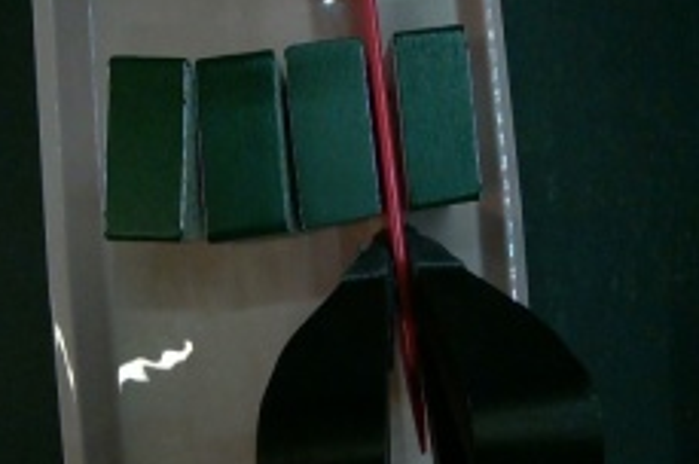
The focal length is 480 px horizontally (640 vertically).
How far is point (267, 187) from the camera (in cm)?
12.3
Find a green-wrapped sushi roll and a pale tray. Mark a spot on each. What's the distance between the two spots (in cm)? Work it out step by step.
Green-wrapped sushi roll: at (322, 138), depth ≈ 12.4 cm
Pale tray: at (175, 398), depth ≈ 15.2 cm
Offset in the image plane ≈ 7.8 cm
Depth offset = 15.2 - 12.4 = 2.8 cm
Distance = sqrt(offset in the image plane^2 + depth offset^2) = sqrt(7.8^2 + 2.8^2) = 8.3 cm
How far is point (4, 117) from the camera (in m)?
0.15
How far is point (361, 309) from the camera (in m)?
0.10
